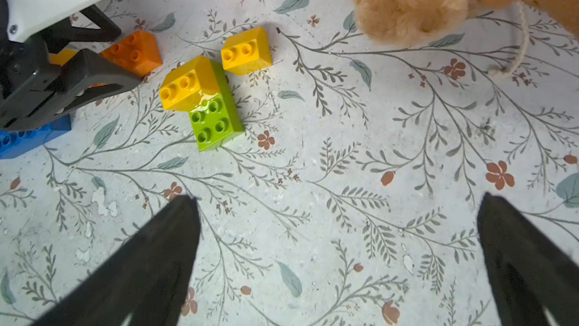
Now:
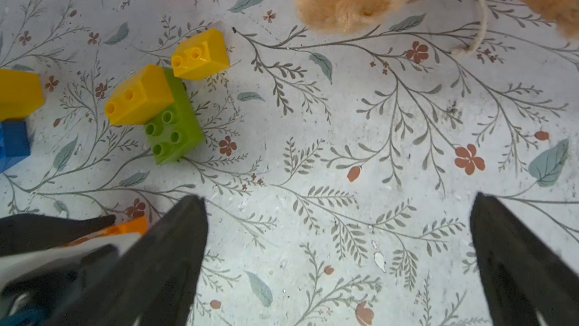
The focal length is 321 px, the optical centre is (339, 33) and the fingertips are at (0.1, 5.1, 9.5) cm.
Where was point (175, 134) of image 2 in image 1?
[220, 124]
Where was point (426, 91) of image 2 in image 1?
[461, 107]
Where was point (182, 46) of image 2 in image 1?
[230, 41]
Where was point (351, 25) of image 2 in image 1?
[409, 39]
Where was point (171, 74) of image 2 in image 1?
[219, 67]
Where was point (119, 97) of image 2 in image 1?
[175, 83]
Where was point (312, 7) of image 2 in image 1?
[374, 19]
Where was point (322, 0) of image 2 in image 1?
[385, 13]
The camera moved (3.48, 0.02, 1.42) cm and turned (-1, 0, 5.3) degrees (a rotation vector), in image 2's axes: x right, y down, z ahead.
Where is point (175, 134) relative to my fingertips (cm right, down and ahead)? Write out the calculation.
In image 1: (220, 124)
Lens distortion: small
With the camera's turn undone = (220, 124) rotated by (1, 0, -5.3) degrees = (229, 129)
Shift in x = 229 − 175 = 54 px
Pixels from centre = 229 − 339 = -110 px
Depth = (focal length × move right − pixels from centre × move ahead) ÷ shift = (321 × 3.48 − (-110) × 1.42) ÷ 54 = (1117.08 − (-156.2)) ÷ 54 = 1273.28 ÷ 54 = 23.6 cm
Right of the camera ≈ -12.1 cm
Down from the camera ≈ 7.0 cm
From the fingertips = (right, down, depth) − fingertips = (-12.1, 7.0, 23.6) − (0.1, 5.1, 9.5) = (-12.2, 1.9, 14.1) cm
Between the fingers? no
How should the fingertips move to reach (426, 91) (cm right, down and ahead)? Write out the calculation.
In image 1: (461, 107)
Lens distortion: small
With the camera's turn undone = (461, 107) rotated by (1, 0, -5.3) degrees = (467, 90)
Shift in x = 467 − 426 = 41 px
Pixels from centre = 467 − 339 = 128 px
Depth = (focal length × move right − pixels from centre × move ahead) ÷ shift = (321 × 3.48 − 128 × 1.42) ÷ 41 = (1117.08 − 181.76) ÷ 41 = 935.32 ÷ 41 = 22.8 cm
Right of the camera ≈ 6.2 cm
Down from the camera ≈ 3.8 cm
From the fingertips = (right, down, depth) − fingertips = (6.2, 3.8, 22.8) − (0.1, 5.1, 9.5) = (6.1, -1.3, 13.3) cm
Between the fingers? no
